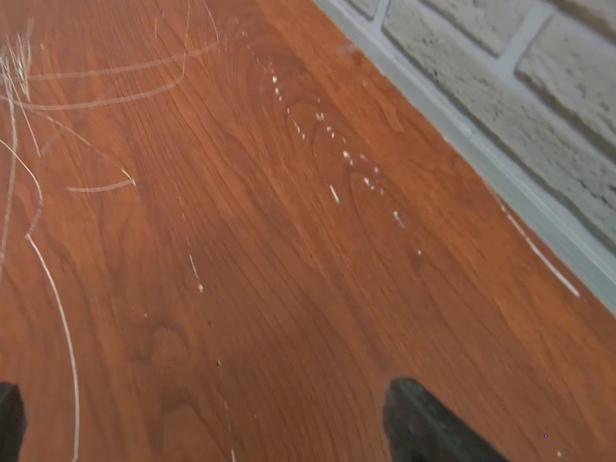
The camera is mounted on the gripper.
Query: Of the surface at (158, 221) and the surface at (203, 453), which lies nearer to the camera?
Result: The surface at (203, 453).
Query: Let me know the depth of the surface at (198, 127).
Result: The camera is 25.1 centimetres from the surface at (198, 127).
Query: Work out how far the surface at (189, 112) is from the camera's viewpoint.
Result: Around 25.5 centimetres.
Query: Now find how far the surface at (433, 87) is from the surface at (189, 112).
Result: roughly 18.3 centimetres
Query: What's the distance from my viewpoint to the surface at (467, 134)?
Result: 30.5 centimetres, roughly.
